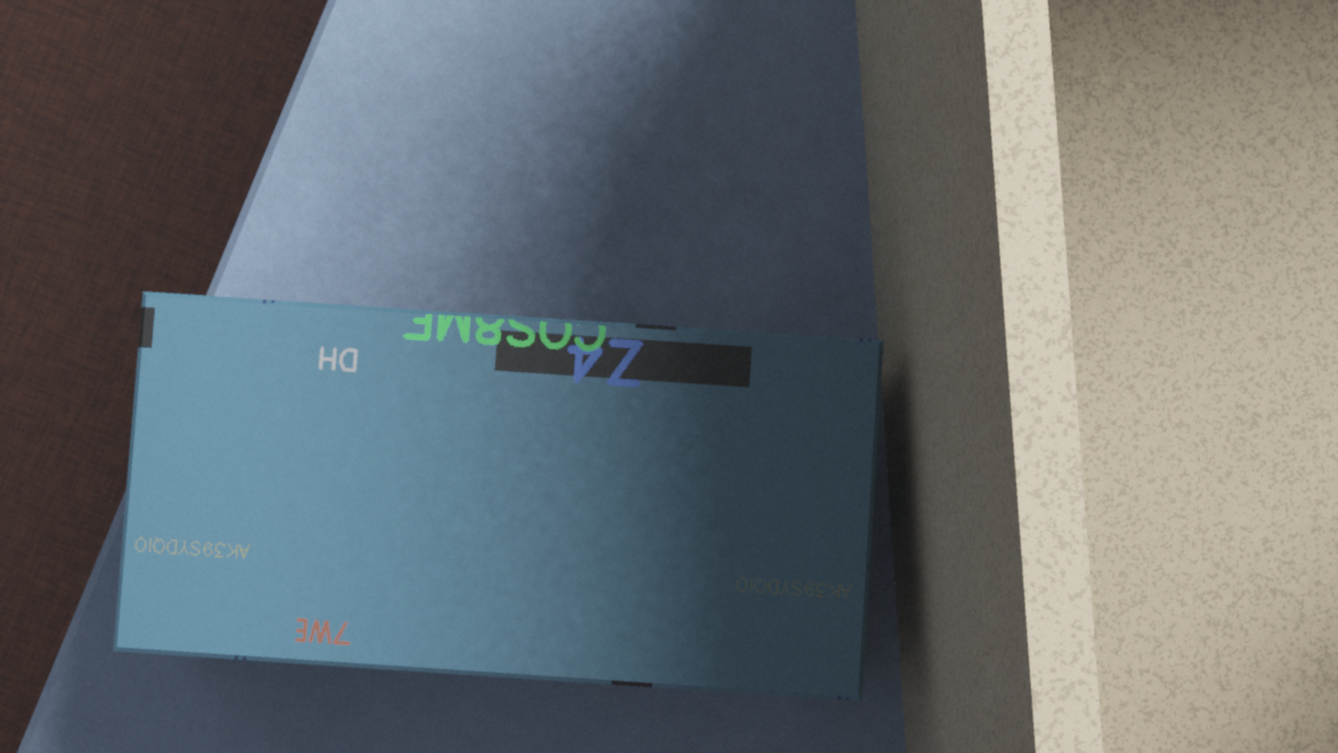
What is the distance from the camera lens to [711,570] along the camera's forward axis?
1.643ft

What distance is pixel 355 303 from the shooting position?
58.2 cm

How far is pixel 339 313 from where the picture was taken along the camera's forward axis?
19.89 inches

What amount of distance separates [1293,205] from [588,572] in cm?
17.6

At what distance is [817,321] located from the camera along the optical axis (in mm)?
581

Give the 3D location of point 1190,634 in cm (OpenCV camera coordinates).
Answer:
(10.5, 5.2, 57.2)

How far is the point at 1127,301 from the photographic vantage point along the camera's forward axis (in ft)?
1.895

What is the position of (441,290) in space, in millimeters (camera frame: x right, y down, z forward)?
(-47, -18, 582)

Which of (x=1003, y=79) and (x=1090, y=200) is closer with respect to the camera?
(x=1003, y=79)

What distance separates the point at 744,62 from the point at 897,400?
88mm

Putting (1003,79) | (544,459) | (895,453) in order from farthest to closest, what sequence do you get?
(895,453) > (544,459) > (1003,79)

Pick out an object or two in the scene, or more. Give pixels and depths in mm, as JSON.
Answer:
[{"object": "box", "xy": [500, 496], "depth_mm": 502}]

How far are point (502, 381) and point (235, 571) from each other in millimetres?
58

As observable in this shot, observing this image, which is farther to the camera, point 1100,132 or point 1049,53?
point 1100,132

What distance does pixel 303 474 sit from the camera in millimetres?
503

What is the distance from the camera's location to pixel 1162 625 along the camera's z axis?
57.2cm

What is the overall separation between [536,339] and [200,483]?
0.212 ft

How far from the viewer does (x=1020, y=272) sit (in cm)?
36.0
